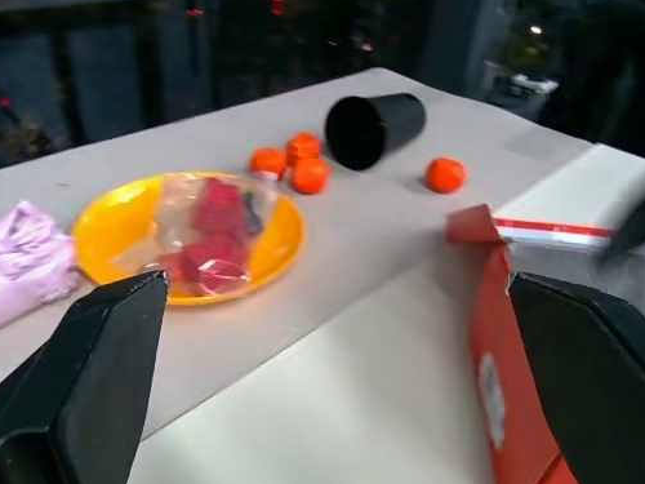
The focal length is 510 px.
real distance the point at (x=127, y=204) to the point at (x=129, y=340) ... 41.8 cm.
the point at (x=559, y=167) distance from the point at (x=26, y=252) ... 59.6 cm.
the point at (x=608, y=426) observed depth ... 7.2 cm.
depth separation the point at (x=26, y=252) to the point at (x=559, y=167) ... 29.7 cm.
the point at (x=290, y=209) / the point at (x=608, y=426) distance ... 40.7 cm.
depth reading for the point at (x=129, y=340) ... 7.8 cm.
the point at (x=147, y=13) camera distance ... 107.9 cm.
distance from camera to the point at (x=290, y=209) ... 46.9 cm.
